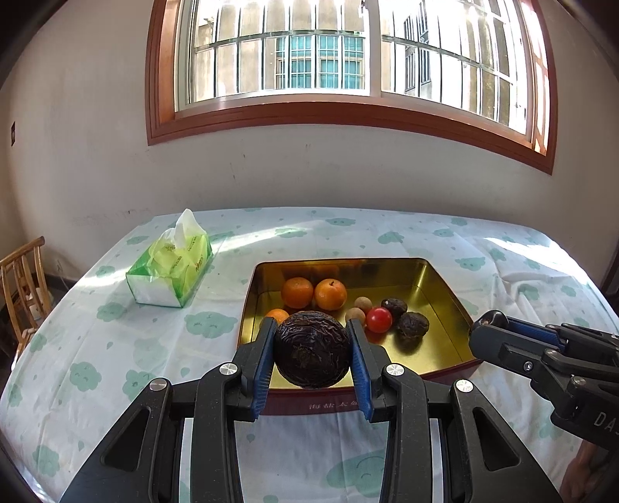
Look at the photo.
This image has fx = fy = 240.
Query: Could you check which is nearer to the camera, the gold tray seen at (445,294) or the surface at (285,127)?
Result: The gold tray seen at (445,294).
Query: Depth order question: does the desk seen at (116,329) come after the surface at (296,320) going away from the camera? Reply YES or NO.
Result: YES.
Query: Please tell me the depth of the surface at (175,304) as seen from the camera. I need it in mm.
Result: 287 mm.
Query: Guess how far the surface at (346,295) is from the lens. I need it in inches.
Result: 11.5 in.
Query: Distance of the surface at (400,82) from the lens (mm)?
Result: 654 mm.
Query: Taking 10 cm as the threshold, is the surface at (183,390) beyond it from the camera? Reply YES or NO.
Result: NO.
